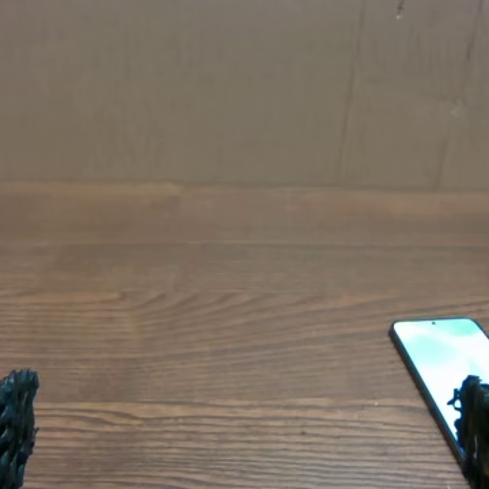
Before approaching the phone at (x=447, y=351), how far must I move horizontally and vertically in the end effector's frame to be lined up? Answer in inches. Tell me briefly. Move 5.9 in right and 5.9 in down.
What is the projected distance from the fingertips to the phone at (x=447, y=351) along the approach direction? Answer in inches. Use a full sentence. The fingertips would come level with the phone at (x=447, y=351) after a forward move of 7.8 in.
